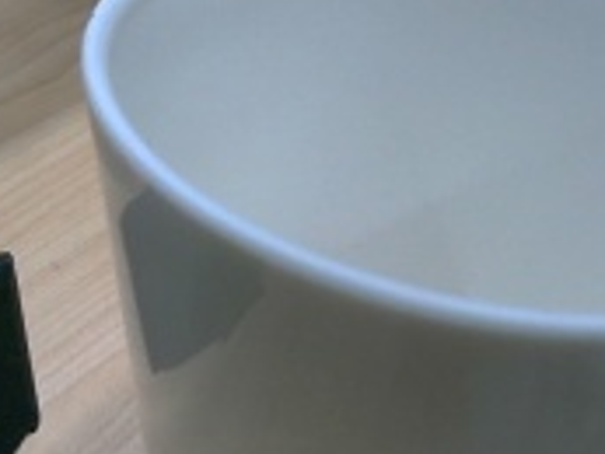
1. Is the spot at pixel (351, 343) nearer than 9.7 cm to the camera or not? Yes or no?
yes
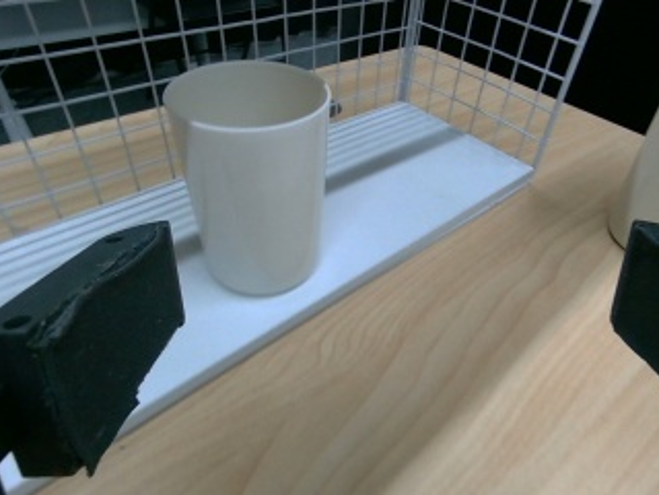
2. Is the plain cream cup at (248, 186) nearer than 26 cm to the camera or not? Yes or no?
yes
